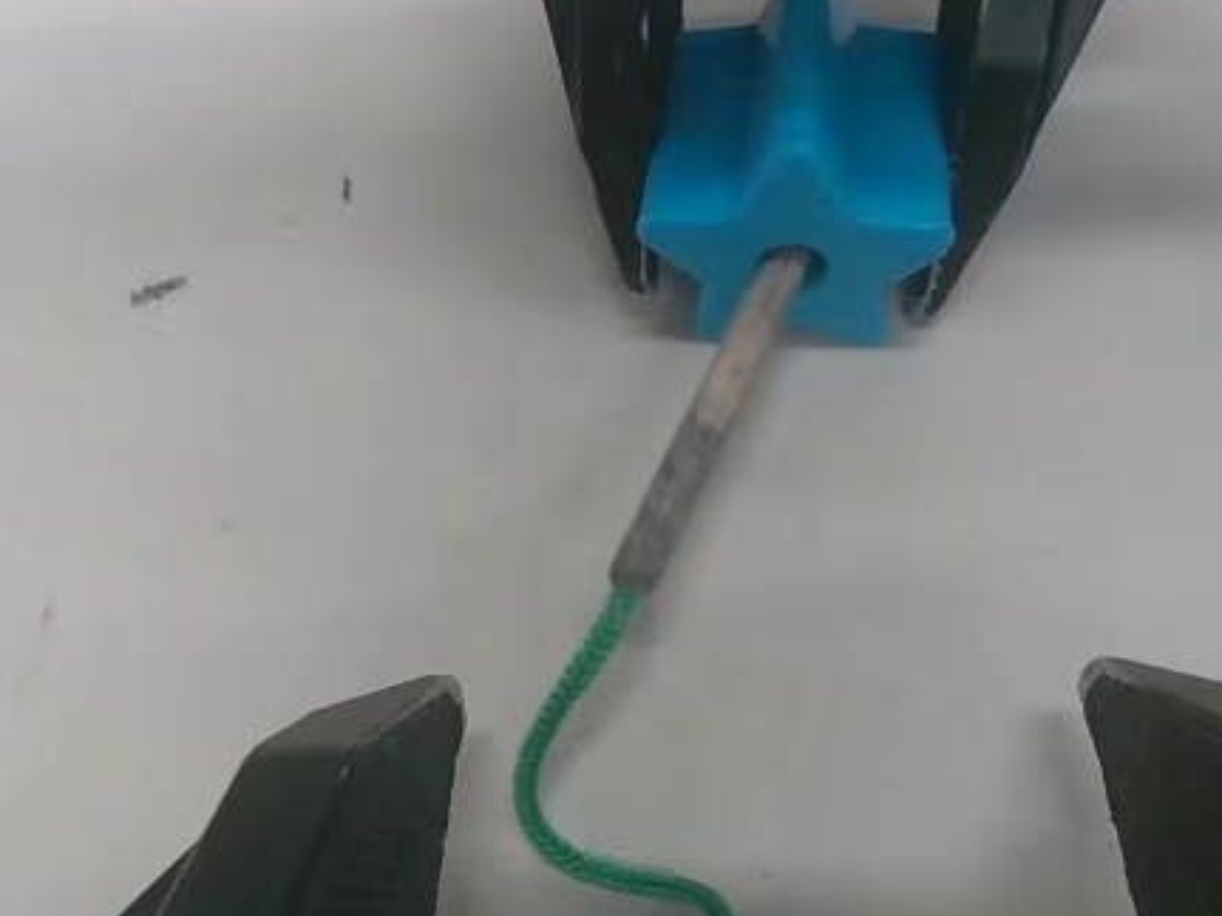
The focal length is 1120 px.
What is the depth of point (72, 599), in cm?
11.5
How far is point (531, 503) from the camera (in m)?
0.115
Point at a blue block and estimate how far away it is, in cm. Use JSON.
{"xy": [803, 140], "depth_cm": 10.4}
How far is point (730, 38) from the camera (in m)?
0.120
